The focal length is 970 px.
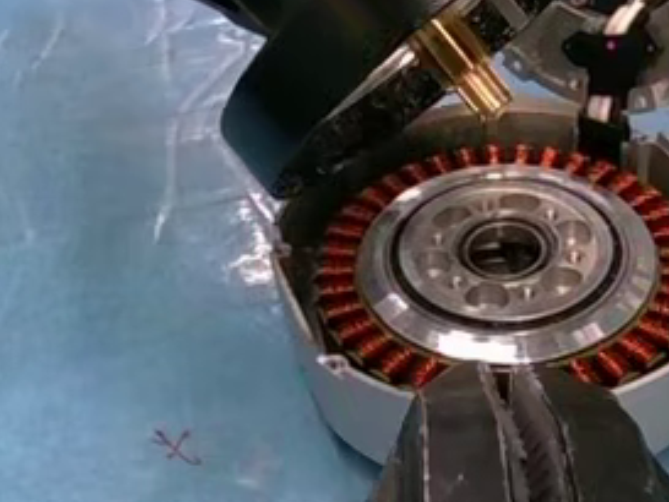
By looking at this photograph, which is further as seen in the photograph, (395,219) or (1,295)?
(1,295)

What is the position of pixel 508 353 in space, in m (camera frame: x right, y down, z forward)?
(0.031, 0.018, 0.167)

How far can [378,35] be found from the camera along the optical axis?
0.443 ft

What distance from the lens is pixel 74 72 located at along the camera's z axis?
31.9cm

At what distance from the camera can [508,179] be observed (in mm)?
202

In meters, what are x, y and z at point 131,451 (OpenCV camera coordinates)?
(-0.042, 0.042, 0.200)

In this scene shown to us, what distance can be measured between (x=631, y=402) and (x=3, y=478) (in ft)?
0.42

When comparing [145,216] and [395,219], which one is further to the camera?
[145,216]

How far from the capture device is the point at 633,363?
0.17 metres

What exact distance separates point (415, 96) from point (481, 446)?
0.371ft

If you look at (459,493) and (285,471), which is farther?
(285,471)

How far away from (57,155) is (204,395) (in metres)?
0.11

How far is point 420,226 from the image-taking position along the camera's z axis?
0.20m

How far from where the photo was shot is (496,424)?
8.1 cm

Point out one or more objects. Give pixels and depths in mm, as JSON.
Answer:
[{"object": "motor housing", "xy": [506, 282], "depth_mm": 179}]

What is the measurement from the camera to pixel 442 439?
0.256 ft

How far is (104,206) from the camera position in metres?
0.26

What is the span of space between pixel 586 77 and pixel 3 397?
0.15 metres
